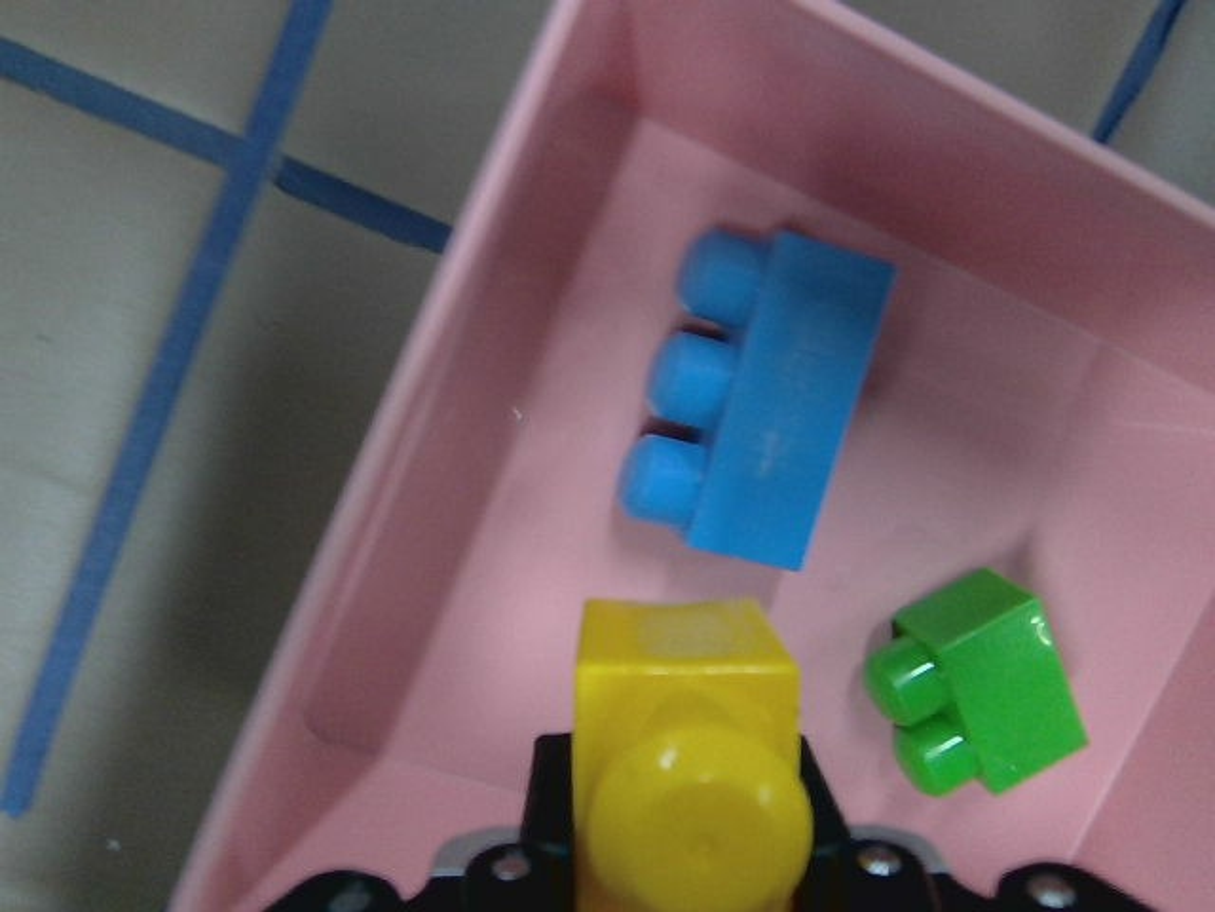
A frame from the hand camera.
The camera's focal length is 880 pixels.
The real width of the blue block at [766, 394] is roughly 6.0 centimeters.
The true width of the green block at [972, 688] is 5.7 centimeters.
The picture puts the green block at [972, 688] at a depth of 28.8 centimeters.
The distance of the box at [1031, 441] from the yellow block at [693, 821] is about 24.9 centimeters.
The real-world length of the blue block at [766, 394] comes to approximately 9.4 centimeters.
